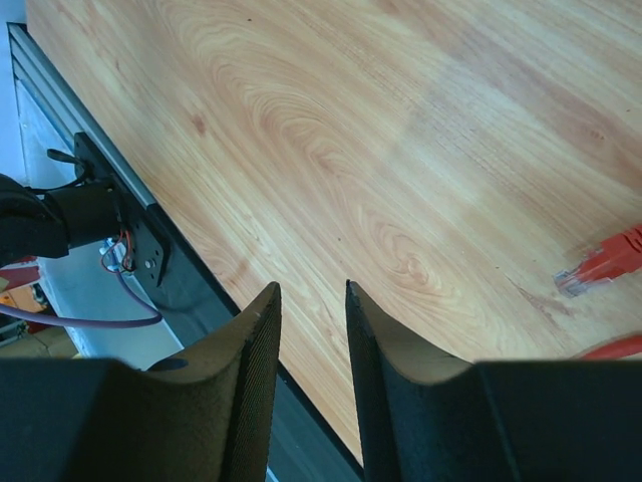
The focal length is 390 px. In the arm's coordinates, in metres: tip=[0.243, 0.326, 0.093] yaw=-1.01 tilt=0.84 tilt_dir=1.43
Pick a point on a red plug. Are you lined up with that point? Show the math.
Red plug: pixel (618, 256)
Spot straight below the gripper: (413, 236)
Offset right in the picture ≈ 0.087 m
Offset up in the picture ≈ 0.018 m, ignoring height (the point only appears below the landing spot because of the viewpoint)
Picture right, in the arm's axes = (cos(yaw), sin(yaw)) = (cos(-1.01), sin(-1.01)) = (0.532, -0.847)
Picture up, in the arm's axes = (-sin(yaw), cos(yaw)) = (0.847, 0.532)
Move = offset right × picture right + offset up × picture up = 0.087 × (0.532, -0.847) + 0.018 × (0.847, 0.532) = (0.062, -0.064) m
Goal = tip + move = (0.243, 0.326) + (0.062, -0.064) = (0.305, 0.262) m
Distance to move = √(0.062² + (-0.064)²) = 0.089 m
Lined up (within 0.02 m)? 0.089 ≥ 0.02, so no
